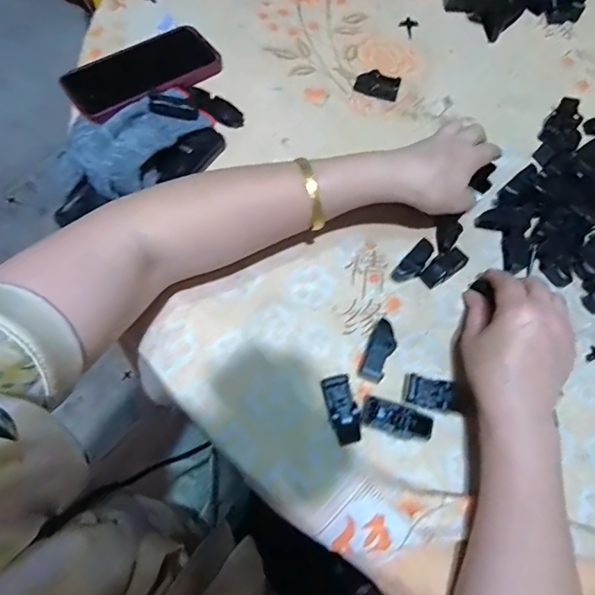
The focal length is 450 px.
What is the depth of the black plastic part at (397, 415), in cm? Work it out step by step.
Edge pixels: (362, 408), (431, 431)
Physical span parallel to the image plane ~ 5.5 cm
Span in the image = sqrt((431 - 362)**2 + (431 - 408)**2) = 73 px
Distance = focal length * physical span / span in the image = 450 * 5.5 / 73 = 33.9 cm
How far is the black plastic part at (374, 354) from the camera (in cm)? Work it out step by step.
Edge pixels: (390, 322), (364, 379)
Physical span parallel to the image plane ~ 5.0 cm
Span in the image = sqrt((390 - 364)**2 + (379 - 322)**2) = 63 px
Distance = focal length * physical span / span in the image = 450 * 5.0 / 63 = 35.7 cm
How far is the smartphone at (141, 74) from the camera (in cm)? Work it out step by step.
Edge pixels: (71, 102), (211, 45)
Physical span parallel to the image plane ~ 15.9 cm
Span in the image = sqrt((211 - 71)**2 + (102 - 45)**2) = 151 px
Distance = focal length * physical span / span in the image = 450 * 15.9 / 151 = 47.4 cm
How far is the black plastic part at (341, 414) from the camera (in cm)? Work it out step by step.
Edge pixels: (330, 376), (353, 443)
Physical span parallel to the image plane ~ 5.3 cm
Span in the image = sqrt((353 - 330)**2 + (443 - 376)**2) = 71 px
Distance = focal length * physical span / span in the image = 450 * 5.3 / 71 = 33.6 cm
